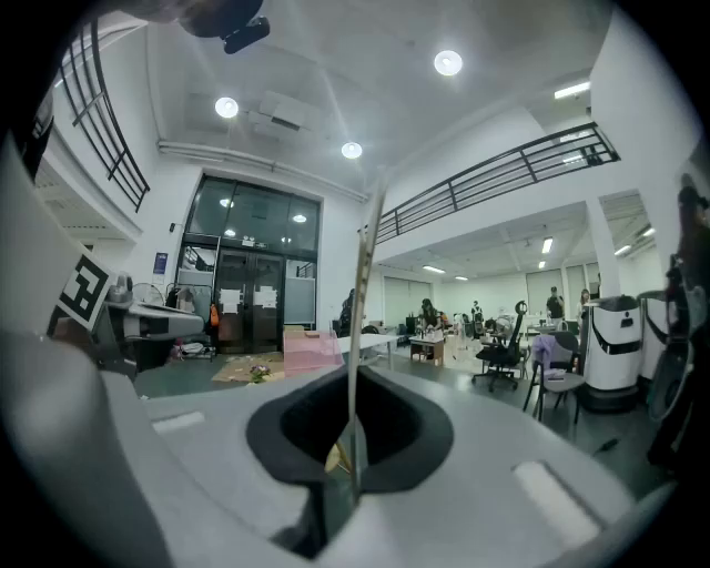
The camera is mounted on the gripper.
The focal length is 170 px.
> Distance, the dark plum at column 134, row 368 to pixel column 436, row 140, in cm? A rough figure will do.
Not in view.
> how far away is the pink organizer from the camera in this shot
I need it in cm. A rough figure will do.
71 cm.
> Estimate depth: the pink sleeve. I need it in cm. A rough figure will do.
Not in the image.
